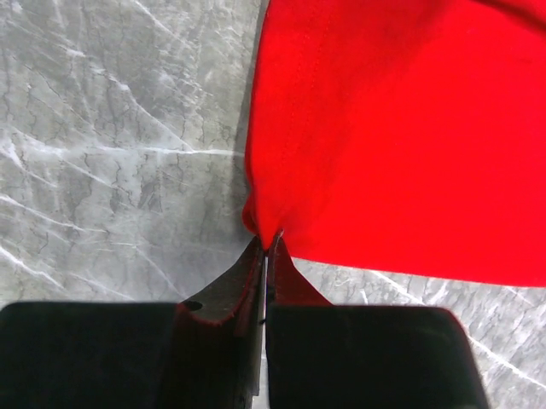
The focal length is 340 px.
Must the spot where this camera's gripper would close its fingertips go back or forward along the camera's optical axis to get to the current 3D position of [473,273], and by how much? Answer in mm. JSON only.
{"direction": "forward", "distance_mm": 41}

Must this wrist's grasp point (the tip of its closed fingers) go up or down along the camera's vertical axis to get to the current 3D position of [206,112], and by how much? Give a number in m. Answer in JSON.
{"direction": "up", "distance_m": 0.052}

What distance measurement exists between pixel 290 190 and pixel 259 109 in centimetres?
3.7

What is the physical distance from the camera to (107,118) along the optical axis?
118 mm

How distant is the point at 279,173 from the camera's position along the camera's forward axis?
0.14 meters

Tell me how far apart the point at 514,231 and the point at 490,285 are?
0.04m

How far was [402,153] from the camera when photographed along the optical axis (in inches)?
5.77

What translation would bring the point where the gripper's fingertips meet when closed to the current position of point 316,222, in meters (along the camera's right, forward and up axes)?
(0.022, 0.004, 0.009)

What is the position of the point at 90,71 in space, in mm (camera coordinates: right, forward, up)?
(-63, 111, 44)

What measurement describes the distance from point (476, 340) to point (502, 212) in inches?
3.98

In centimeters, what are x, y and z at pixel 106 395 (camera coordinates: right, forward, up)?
(-1.5, 2.9, -1.7)

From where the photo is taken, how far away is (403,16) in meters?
0.12

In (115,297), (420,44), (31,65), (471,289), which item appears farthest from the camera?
(471,289)

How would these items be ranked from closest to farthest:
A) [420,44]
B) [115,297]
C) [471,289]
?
[420,44] < [115,297] < [471,289]

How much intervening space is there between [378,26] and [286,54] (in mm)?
36

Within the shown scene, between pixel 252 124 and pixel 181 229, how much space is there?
2.11 inches

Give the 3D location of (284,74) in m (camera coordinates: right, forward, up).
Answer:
(0.002, 0.124, 0.047)

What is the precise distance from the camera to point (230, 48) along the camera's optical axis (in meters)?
0.12

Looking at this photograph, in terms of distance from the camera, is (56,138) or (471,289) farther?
(471,289)

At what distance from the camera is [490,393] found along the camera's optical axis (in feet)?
0.84

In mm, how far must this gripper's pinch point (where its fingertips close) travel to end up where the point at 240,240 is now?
13

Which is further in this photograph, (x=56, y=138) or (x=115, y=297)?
(x=115, y=297)

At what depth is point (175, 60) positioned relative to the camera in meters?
0.12

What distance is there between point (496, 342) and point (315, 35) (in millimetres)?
234

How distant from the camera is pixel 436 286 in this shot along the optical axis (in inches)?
7.52

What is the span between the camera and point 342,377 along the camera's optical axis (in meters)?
0.03

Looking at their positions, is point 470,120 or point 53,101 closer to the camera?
point 53,101
